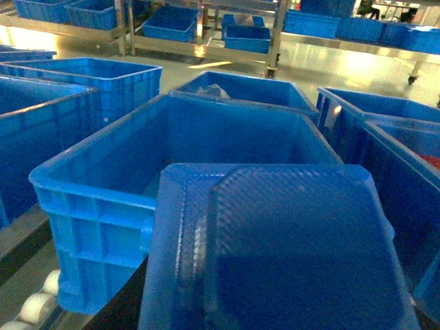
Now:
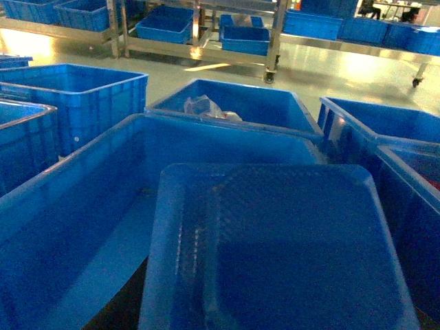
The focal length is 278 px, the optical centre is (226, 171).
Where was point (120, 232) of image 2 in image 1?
[152, 188]
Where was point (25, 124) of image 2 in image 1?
[77, 98]
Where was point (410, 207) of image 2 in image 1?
[386, 164]
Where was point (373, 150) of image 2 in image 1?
[361, 125]
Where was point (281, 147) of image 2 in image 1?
[283, 122]
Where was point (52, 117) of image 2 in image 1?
[94, 96]
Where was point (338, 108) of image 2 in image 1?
[333, 95]
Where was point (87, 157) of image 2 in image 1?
[134, 120]
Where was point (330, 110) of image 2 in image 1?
[326, 97]
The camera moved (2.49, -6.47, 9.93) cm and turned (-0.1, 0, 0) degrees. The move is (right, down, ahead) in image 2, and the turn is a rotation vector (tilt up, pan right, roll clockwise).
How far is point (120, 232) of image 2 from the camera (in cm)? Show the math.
Same point in image 1: (152, 188)
Lens distortion: small
Corrected for the turn = (152, 188) rotated by (0.1, 0, 0) degrees = (152, 188)
Parallax in y = 188 - 232 = -44 px
Pixels from centre = 188 - 171 = 17 px
Depth = (focal length · move down - pixels from centre · move ahead) / parallax = (278 · (-6.47) - 17 · 9.93) / (-44) = (-1798.66 - 168.81) / (-44) = -1967.47 / (-44) = 44.7 cm
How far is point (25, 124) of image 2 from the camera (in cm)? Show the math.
Same point in image 1: (77, 98)
Lens distortion: small
Corrected for the turn = (77, 98) rotated by (0.1, 0, 0) degrees = (77, 97)
Parallax in x = 77 - 25 = 52 px
Pixels from centre = 77 - 226 = -149 px
Depth = (focal length · move right - pixels from centre · move ahead) / parallax = (278 · 2.49 - (-149) · 9.93) / 52 = (692.22 - (-1479.57)) / 52 = 2171.79 / 52 = 41.8 cm
